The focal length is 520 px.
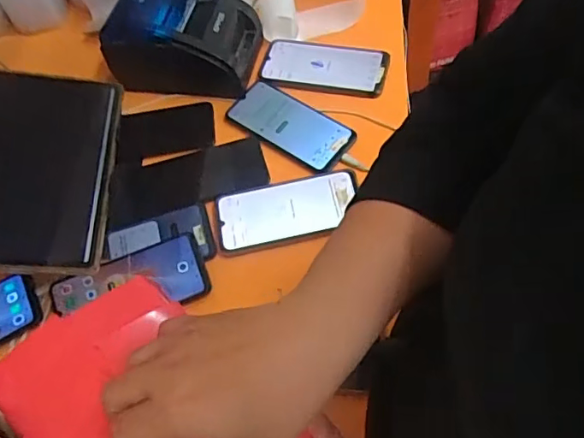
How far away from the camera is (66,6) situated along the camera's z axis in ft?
2.709

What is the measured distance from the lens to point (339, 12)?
0.765 m

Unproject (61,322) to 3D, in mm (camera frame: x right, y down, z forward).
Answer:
(-149, 67, 342)

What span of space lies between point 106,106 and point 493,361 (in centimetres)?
49.4

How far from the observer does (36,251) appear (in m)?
0.528

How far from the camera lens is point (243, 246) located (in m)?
0.587

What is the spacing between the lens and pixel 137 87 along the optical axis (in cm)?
72.5

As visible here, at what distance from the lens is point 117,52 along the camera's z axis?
682 millimetres

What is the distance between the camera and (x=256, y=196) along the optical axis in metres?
0.618

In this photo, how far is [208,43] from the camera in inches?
25.82

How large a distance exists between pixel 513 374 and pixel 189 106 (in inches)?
20.16

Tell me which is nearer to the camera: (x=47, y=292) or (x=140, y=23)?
(x=47, y=292)

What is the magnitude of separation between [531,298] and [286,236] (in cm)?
27.7

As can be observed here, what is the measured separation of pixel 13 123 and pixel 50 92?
5.6 cm

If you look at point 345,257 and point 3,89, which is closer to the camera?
point 345,257

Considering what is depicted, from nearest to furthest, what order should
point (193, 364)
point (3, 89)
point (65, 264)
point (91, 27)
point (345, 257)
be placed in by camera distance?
point (193, 364)
point (345, 257)
point (65, 264)
point (3, 89)
point (91, 27)

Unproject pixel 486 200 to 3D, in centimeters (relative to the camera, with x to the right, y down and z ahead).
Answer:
(15.1, -1.4, 39.4)

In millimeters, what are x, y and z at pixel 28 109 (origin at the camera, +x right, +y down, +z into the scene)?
(-289, -120, 597)

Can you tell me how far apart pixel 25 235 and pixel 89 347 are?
9.94 inches

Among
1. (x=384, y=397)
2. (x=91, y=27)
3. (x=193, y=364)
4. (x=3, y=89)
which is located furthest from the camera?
(x=91, y=27)

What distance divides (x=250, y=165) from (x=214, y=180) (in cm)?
4.9

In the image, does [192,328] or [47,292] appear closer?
[192,328]

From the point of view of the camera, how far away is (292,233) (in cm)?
59.6
